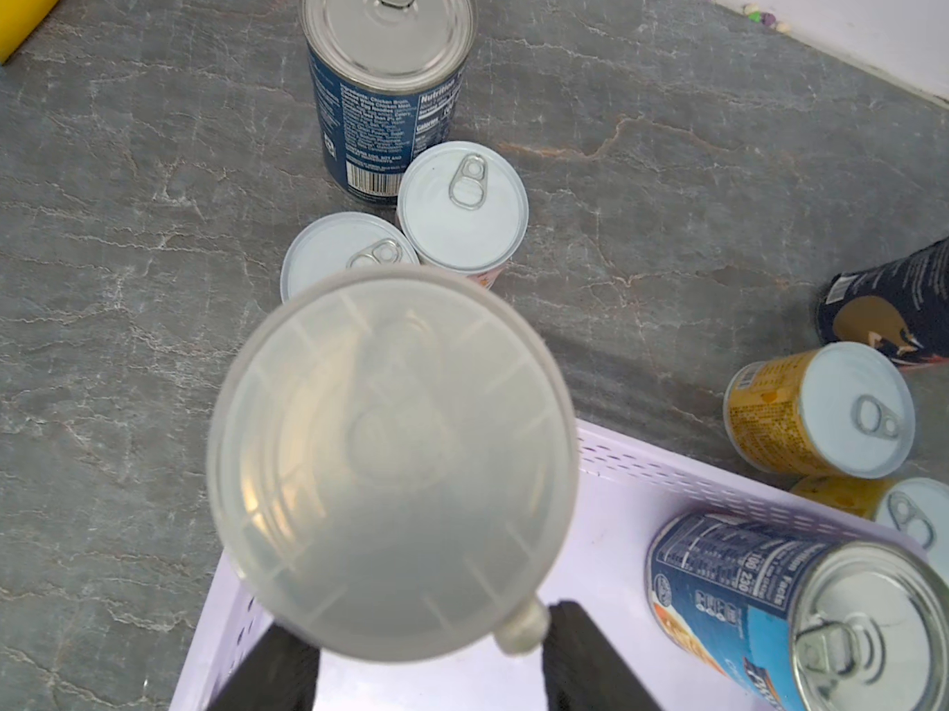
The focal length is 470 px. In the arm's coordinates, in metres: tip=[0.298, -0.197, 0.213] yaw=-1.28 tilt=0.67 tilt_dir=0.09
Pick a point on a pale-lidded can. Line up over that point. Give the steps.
Pale-lidded can: pixel (830, 623)
Spot straight below the gripper: (423, 626)
Gap right in the picture ≈ 0.190 m
Gap up in the picture ≈ -0.035 m
Picture right, in the arm's axes = (cos(yaw), sin(yaw)) = (cos(-1.28), sin(-1.28)) = (0.287, -0.958)
Picture up, in the arm's axes = (-sin(yaw), cos(yaw)) = (0.958, 0.287)
Move = gap right * picture right + gap up * picture up = 0.190 * (0.287, -0.958) + (-0.035) * (0.958, 0.287) = (0.021, -0.192) m
Target = tip + move = (0.298, -0.197) + (0.021, -0.192) = (0.319, -0.389) m
Length of the move = sqrt(0.021^2 + (-0.192)^2) = 0.193 m
Lined up before moving (within 0.02 m)? 0.193 >= 0.02, so no
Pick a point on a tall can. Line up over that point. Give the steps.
Tall can: pixel (387, 6)
Spot straight below the gripper: (423, 626)
Gap right in the picture ≈ -0.002 m
Gap up in the picture ≈ 0.232 m
Picture right, in the arm's axes = (cos(yaw), sin(yaw)) = (cos(-1.28), sin(-1.28)) = (0.287, -0.958)
Picture up, in the arm's axes = (-sin(yaw), cos(yaw)) = (0.958, 0.287)
Move = gap right * picture right + gap up * picture up = -0.002 * (0.287, -0.958) + 0.232 * (0.958, 0.287) = (0.222, 0.069) m
Target = tip + move = (0.298, -0.197) + (0.222, 0.069) = (0.520, -0.128) m
Length of the move = sqrt(0.222^2 + 0.069^2) = 0.232 m
Lined up before moving (within 0.02 m)? 0.232 >= 0.02, so no
